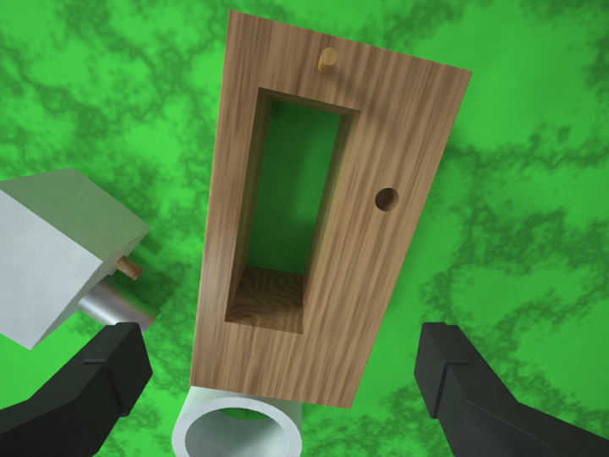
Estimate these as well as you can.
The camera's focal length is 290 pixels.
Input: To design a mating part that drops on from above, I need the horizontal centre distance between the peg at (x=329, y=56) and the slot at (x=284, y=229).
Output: About 70 mm
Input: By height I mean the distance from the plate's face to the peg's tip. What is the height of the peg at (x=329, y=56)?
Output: About 18 mm
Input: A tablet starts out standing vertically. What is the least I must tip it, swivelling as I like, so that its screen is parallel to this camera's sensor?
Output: About 70 deg
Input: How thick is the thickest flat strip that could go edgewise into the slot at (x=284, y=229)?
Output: About 43 mm
